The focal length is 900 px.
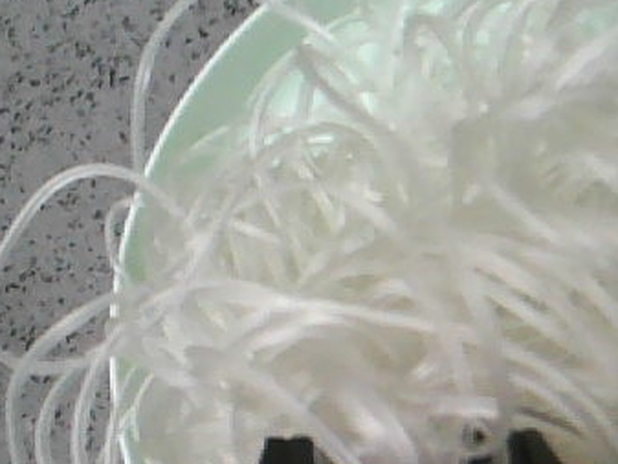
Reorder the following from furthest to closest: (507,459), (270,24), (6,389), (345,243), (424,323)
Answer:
(6,389), (270,24), (345,243), (424,323), (507,459)

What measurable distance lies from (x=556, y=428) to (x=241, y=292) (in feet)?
0.186

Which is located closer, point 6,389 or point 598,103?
point 598,103

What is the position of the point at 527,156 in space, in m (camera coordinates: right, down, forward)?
(0.037, -0.013, 0.151)

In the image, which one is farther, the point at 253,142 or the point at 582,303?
the point at 253,142

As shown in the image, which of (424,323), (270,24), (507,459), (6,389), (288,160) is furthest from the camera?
(6,389)

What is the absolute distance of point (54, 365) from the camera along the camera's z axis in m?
0.237

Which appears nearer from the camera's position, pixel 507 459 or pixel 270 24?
pixel 507 459

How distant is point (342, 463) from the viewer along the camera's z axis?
0.107 m

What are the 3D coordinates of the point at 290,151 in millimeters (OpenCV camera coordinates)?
(-3, -16, 176)

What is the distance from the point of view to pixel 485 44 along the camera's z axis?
17.7 centimetres

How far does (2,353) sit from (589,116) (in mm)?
163

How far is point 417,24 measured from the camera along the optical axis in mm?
197

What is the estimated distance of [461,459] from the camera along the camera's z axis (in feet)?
0.353

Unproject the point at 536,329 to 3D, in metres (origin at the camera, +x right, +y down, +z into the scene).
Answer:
(0.034, 0.014, 0.132)

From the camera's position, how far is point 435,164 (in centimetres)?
15.6

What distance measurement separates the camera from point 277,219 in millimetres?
168

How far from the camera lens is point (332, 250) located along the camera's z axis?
153 mm

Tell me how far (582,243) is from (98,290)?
5.46 inches

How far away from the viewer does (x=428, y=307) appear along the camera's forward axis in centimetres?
13.4

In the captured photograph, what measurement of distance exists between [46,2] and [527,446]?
0.200m
